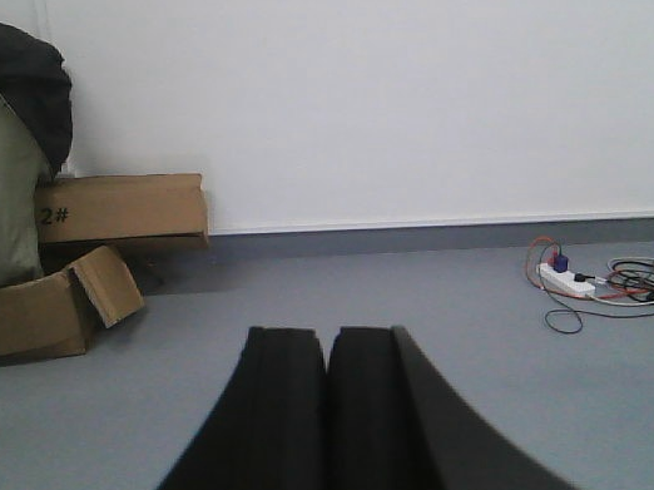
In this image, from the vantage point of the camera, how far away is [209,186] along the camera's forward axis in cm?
212.3

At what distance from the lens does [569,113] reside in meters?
2.13

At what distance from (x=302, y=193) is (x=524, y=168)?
0.80m

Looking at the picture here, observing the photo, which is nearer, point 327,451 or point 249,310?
point 327,451

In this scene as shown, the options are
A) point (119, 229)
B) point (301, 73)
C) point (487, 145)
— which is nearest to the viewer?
point (119, 229)

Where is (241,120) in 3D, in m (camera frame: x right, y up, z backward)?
(-0.284, 0.412, -2.034)

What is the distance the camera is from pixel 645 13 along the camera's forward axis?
2.01m

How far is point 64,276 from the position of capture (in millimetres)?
1613

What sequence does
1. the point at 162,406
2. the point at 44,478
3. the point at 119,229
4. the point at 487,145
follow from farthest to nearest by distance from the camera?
the point at 487,145
the point at 119,229
the point at 162,406
the point at 44,478

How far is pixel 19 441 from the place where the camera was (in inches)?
55.38

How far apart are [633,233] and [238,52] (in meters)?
1.60

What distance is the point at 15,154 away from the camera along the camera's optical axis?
1653 mm

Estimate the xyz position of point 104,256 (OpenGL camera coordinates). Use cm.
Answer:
(-63.6, -3.1, -178.7)

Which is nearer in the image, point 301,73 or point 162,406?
point 162,406

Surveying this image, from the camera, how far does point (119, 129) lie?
6.607ft

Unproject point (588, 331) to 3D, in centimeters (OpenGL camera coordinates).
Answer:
(75.1, -24.7, -181.5)

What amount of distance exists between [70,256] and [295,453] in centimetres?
189.0

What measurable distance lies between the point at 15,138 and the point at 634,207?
209.9 centimetres

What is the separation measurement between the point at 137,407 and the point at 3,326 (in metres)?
0.42

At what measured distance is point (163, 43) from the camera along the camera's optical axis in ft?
6.26

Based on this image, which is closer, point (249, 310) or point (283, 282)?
point (249, 310)

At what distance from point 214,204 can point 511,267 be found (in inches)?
41.61

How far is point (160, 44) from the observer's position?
6.267 ft
